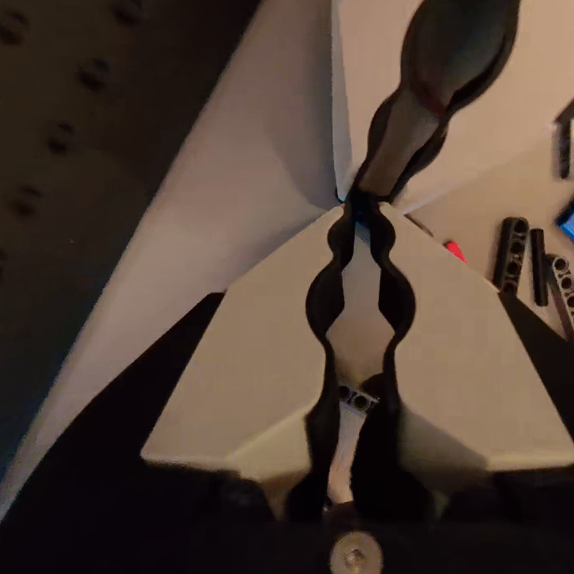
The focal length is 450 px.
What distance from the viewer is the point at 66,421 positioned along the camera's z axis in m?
0.183

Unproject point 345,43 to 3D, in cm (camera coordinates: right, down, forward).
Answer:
(1.6, -6.3, 11.0)

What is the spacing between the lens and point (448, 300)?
89 millimetres

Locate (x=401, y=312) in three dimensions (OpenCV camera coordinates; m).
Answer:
(0.027, 0.005, 0.100)

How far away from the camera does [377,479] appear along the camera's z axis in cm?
18.3

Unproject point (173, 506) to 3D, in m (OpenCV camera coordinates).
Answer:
(-0.013, 0.028, 0.064)

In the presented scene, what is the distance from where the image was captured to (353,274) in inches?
6.69

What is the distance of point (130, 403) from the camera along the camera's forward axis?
78 mm

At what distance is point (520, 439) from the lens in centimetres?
6.3

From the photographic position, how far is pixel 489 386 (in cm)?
7.1

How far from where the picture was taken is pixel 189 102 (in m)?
0.152

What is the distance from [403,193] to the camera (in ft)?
0.438
